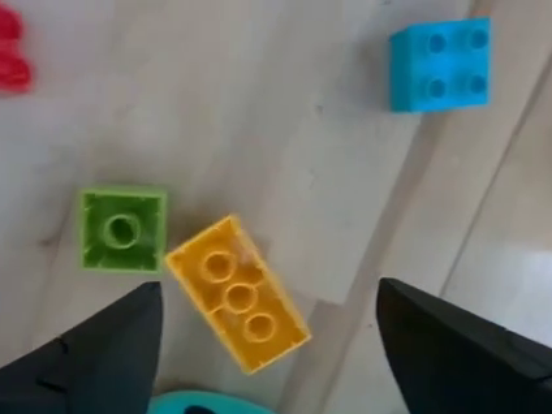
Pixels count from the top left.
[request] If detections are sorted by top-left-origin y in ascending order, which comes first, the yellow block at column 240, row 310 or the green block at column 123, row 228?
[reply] the green block
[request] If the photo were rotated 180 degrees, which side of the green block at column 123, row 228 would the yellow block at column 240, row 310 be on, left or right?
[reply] left
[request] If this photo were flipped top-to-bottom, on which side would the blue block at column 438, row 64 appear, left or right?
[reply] right
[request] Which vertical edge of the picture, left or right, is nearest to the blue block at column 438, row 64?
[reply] right
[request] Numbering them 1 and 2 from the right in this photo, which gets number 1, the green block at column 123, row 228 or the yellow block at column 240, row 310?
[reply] the yellow block
